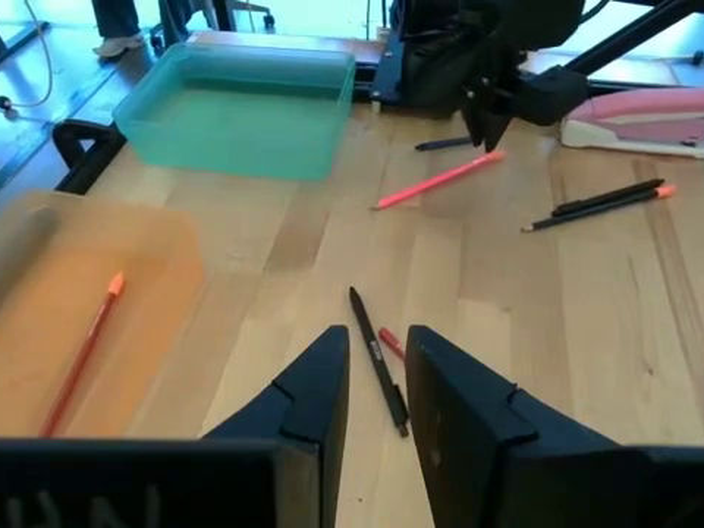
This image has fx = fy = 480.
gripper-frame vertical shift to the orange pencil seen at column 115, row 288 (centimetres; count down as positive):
11.6
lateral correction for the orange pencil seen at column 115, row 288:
left
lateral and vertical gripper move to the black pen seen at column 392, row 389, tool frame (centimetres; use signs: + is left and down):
(-3.4, 16.5)
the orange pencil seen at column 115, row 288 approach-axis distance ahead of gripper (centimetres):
32.1
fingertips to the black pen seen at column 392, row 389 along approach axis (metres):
0.228
